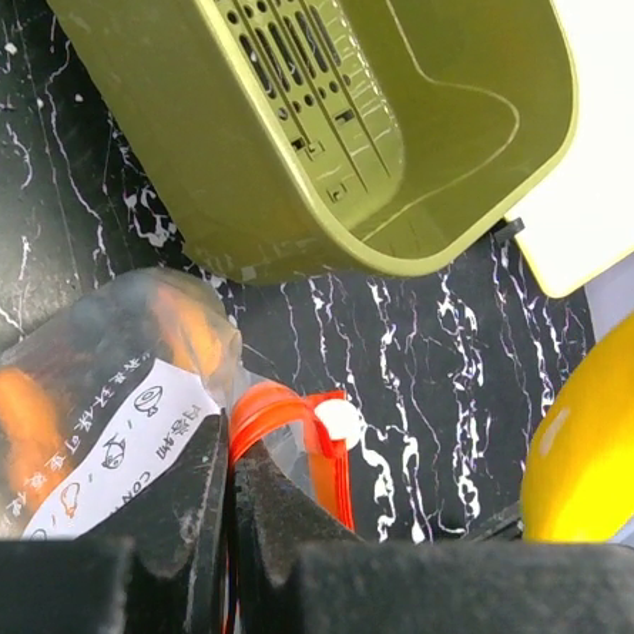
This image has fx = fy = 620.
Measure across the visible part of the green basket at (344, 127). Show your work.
True span ~ 28.4 cm
Edges: (130, 141), (567, 141)
Span in pixels = 567 - 130 = 437 px
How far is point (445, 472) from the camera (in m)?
0.566
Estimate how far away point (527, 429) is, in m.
0.653
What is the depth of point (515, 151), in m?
0.426
